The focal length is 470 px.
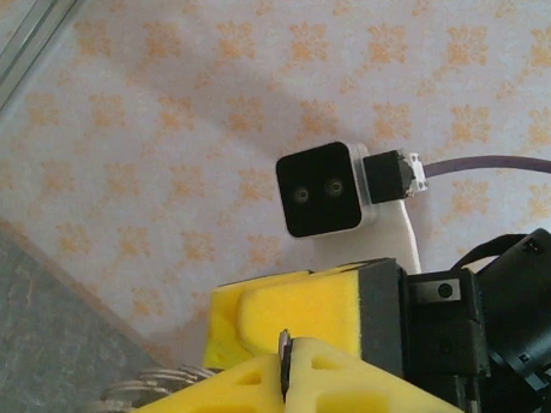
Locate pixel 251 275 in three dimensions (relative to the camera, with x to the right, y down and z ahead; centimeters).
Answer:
(-3.4, 9.8, 67.5)

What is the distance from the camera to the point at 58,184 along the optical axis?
0.673m

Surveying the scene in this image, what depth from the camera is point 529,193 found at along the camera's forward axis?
0.593 m

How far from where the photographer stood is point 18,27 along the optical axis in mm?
582

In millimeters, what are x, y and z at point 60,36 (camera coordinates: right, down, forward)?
(-280, -221, 607)

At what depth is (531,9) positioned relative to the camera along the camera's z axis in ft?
1.743

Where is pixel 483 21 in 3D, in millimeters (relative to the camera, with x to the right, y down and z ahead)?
(244, -218, 542)

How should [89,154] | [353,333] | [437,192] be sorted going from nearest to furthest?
1. [353,333]
2. [437,192]
3. [89,154]

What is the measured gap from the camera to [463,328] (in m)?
0.179

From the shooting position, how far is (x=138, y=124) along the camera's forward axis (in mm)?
633

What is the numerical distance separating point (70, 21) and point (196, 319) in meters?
0.446

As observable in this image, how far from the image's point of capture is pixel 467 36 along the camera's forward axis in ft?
1.803

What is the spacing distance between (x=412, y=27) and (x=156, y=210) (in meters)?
0.413

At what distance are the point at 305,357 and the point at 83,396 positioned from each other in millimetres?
560

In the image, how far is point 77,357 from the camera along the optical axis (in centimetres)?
59.0

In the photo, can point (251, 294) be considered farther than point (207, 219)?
No

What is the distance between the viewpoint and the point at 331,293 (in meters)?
0.141

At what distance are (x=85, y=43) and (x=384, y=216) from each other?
0.535 metres

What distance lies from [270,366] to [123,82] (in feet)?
1.978

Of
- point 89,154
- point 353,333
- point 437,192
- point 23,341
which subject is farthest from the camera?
point 89,154

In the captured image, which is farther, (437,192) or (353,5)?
(437,192)

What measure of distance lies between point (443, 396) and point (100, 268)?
2.042 feet

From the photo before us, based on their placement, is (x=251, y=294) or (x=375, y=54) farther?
(x=375, y=54)
